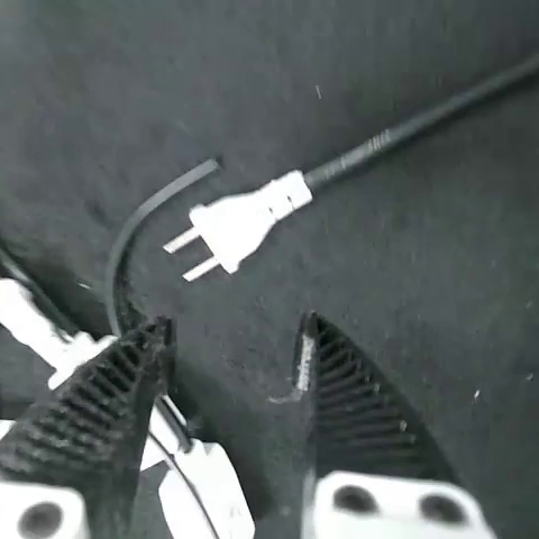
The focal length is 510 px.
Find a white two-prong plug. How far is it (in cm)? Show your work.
Position in the image: (238, 230)
Edges: (229, 197), (249, 254)
Size in pixels = sqrt((249 - 229)^2 + (254 - 197)^2) = 60 px
Real size: about 2.2 cm
Distance = focal length * real size / size in pixels = 510 * 2.2 / 60 = 18.7 cm
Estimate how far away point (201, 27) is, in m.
0.165
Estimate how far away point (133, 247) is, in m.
0.189
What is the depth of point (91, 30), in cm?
16.8
